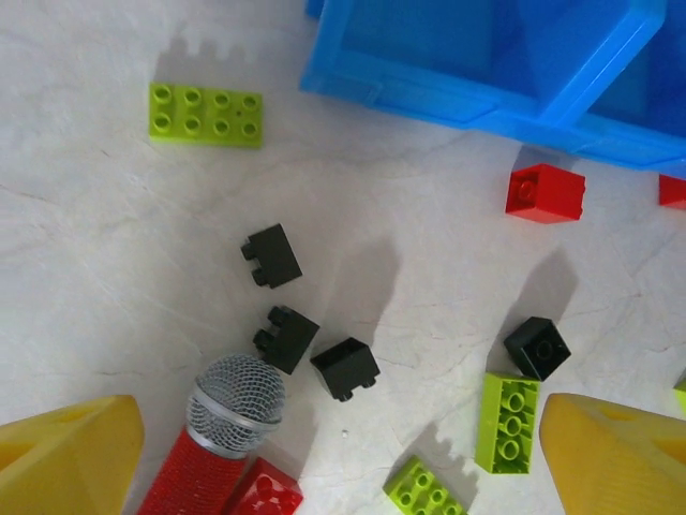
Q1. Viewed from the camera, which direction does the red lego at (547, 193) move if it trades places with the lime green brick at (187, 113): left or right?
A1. Left.

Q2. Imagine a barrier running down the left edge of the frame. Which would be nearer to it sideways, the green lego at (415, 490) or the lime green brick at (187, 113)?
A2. The lime green brick.

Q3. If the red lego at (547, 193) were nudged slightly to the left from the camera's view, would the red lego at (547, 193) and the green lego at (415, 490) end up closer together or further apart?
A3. Closer together.

